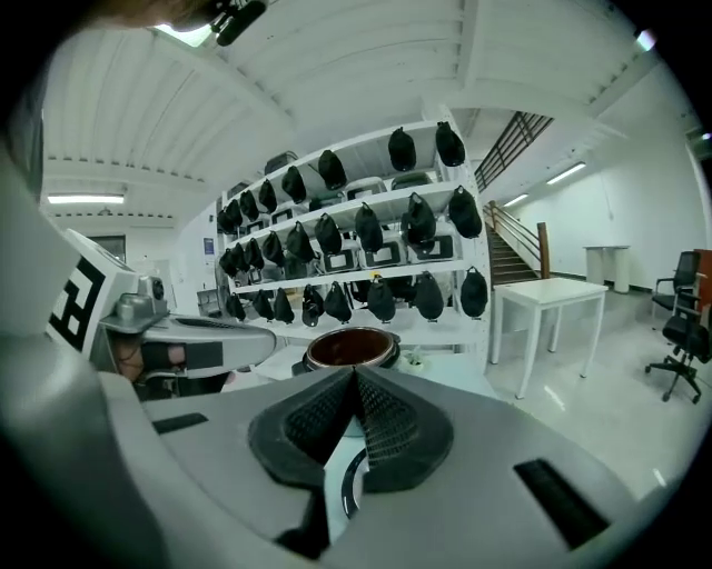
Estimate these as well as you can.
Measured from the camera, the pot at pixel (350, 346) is 508 mm away.
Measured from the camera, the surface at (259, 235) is 1162 mm away.
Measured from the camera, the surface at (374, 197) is 866 mm away.
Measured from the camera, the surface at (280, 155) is 1121 mm away.
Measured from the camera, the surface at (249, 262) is 1160 mm away.
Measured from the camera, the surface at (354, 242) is 1171 mm away.
